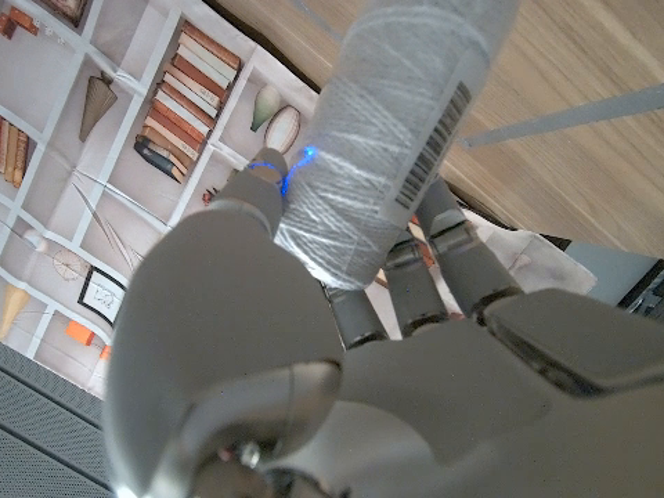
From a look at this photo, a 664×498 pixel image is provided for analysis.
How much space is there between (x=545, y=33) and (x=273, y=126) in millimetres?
476

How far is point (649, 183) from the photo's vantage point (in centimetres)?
29.8

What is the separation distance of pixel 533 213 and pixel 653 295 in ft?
4.870

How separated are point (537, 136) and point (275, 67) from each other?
1.488 ft

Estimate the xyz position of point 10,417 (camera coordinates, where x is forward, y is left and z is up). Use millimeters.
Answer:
(1043, 1295, -621)

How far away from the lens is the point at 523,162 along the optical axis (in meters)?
0.397

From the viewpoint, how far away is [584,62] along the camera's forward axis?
0.235 meters

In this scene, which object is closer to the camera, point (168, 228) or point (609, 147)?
point (609, 147)

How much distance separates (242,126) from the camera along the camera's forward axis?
1.999 ft

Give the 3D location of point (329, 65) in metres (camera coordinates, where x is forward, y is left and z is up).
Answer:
(0.509, 0.008, 0.269)

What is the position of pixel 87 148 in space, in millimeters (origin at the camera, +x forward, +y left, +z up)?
(580, 506, 191)

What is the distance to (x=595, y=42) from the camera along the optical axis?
0.715ft

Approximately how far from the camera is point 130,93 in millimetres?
573

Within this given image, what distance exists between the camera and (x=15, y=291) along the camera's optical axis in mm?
612

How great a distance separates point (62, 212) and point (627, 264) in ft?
6.840

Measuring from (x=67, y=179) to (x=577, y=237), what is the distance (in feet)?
3.009

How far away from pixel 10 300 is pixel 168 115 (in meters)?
0.548

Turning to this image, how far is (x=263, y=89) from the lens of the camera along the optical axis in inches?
23.52

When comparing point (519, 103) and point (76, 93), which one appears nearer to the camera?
point (519, 103)

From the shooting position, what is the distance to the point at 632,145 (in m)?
0.273

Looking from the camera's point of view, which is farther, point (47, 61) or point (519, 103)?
point (47, 61)
